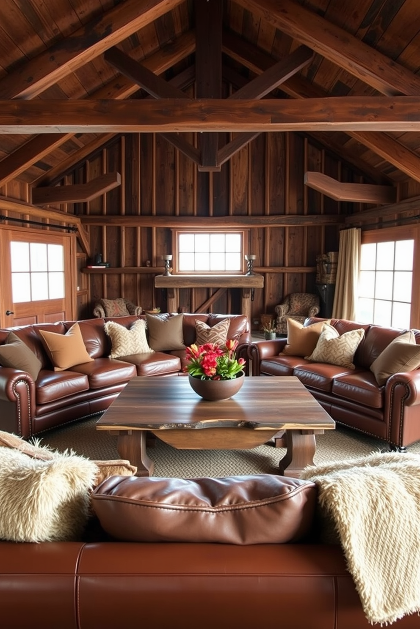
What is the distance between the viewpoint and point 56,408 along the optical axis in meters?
3.54

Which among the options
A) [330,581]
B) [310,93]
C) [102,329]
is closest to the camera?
[330,581]

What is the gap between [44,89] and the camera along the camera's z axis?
402cm

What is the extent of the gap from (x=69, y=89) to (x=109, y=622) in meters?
5.67

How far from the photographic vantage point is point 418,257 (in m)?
5.43

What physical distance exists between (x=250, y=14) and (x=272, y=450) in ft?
17.4

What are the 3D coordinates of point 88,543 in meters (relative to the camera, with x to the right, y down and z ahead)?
(-0.29, 0.54, 0.96)

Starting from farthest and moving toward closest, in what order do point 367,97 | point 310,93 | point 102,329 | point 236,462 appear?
point 310,93
point 102,329
point 367,97
point 236,462

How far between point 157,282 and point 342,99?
4.34 m

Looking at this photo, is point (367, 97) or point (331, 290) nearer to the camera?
point (367, 97)

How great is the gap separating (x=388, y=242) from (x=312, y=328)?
2681 millimetres

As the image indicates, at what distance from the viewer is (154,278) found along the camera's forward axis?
750 cm

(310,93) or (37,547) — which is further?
(310,93)

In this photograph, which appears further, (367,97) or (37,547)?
(367,97)

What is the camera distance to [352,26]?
3.93 meters

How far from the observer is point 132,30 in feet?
13.5

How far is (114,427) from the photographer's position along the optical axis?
8.54ft

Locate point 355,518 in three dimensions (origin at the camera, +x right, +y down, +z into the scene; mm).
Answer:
(324, 456, 900)

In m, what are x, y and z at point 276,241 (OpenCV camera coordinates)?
(1.31, -1.43, 7.92)

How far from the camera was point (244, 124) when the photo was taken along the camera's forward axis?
12.3 feet

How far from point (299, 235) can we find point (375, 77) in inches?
158

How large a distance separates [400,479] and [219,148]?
736cm

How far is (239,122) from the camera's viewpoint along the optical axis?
374 cm
